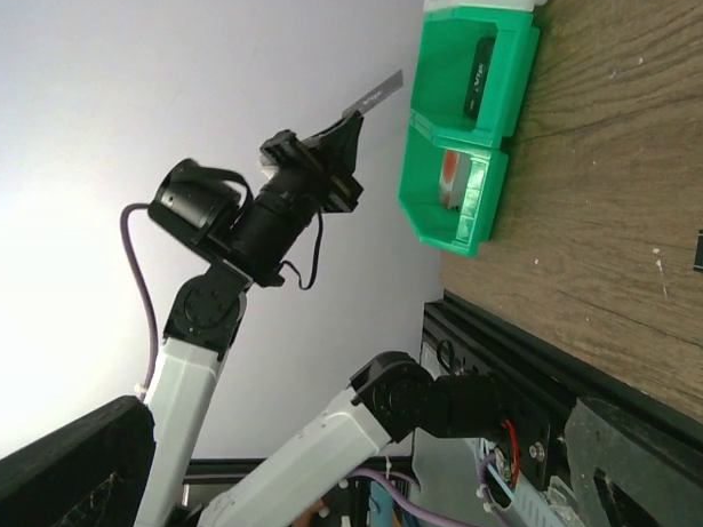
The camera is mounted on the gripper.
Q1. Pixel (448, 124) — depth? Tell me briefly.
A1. Close to 48.9cm.

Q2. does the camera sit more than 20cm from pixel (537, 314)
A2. Yes.

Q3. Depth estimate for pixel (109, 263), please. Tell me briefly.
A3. 68.9cm or so.

